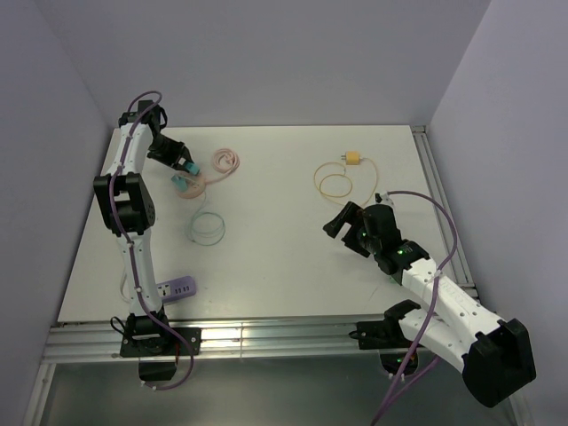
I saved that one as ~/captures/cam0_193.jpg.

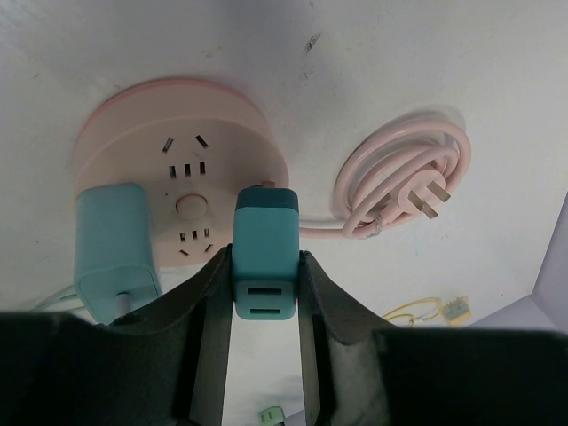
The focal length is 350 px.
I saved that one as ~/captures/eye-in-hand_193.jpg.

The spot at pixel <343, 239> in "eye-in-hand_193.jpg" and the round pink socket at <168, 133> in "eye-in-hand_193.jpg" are 197 mm apart.
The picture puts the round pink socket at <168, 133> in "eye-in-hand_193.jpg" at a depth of 134 mm.
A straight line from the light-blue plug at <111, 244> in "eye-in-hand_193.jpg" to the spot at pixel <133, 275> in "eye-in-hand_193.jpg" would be 14 mm long.
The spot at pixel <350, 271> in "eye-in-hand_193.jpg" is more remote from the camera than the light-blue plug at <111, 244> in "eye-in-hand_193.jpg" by 228 mm.
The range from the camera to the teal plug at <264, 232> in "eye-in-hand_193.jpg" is 134 mm.
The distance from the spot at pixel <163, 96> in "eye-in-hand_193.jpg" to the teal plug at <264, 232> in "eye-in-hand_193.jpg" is 69 mm.
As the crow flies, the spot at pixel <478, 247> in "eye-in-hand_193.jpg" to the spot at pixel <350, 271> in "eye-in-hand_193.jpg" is 186 mm.
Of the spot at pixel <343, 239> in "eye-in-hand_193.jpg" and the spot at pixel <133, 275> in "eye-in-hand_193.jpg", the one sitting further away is the spot at pixel <343, 239> in "eye-in-hand_193.jpg".
